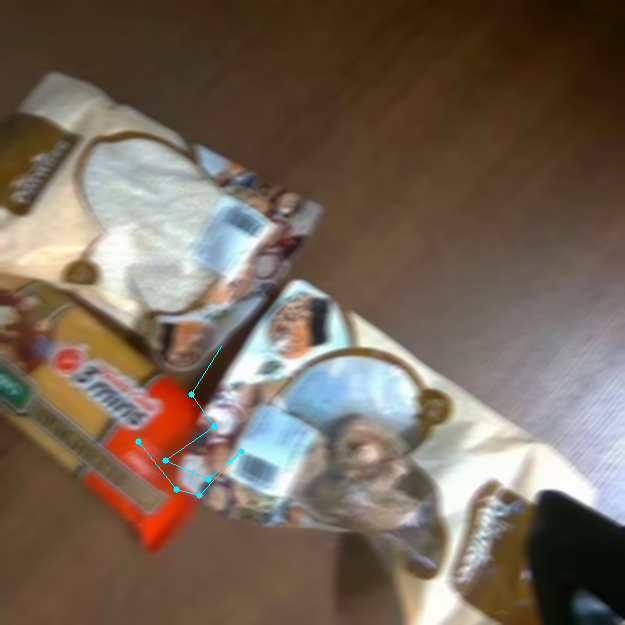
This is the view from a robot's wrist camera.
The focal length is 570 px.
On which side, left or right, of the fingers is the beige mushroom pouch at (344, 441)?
right
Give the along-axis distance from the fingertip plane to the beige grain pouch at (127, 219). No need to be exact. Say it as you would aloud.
two hundred ninety-three millimetres
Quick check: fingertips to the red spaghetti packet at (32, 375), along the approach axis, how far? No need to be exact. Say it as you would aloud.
two hundred thirty-three millimetres
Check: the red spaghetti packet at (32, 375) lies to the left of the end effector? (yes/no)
yes
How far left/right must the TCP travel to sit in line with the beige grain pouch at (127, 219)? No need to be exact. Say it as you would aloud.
eighty-five millimetres left
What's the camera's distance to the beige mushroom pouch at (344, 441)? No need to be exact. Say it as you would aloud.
three hundred forty-three millimetres
